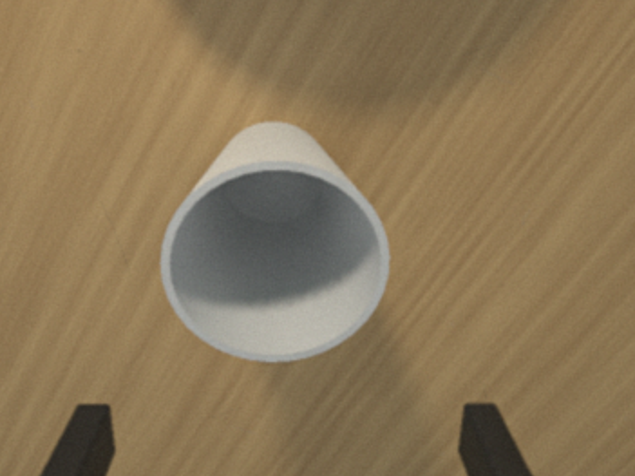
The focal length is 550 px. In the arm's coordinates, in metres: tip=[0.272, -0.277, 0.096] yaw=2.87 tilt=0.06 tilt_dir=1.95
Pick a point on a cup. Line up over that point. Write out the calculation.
Cup: pixel (274, 250)
Going straight down, the gripper lands at: (276, 183)
Offset right in the picture ≈ -0.002 m
Offset up in the picture ≈ -0.024 m
Picture right, in the arm's axes = (cos(yaw), sin(yaw)) = (cos(2.87), sin(2.87)) = (-0.963, 0.268)
Picture up, in the arm's axes = (-sin(yaw), cos(yaw)) = (-0.268, -0.963)
Move = offset right * picture right + offset up * picture up = -0.002 * (-0.963, 0.268) + (-0.024) * (-0.268, -0.963) = (0.008, 0.023) m
New position = tip + move = (0.272, -0.277) + (0.008, 0.023) = (0.280, -0.254) m
Distance to move = sqrt(0.008^2 + 0.023^2) = 0.024 m
Lined up already (within 0.02 m)? 0.024 >= 0.02, so no
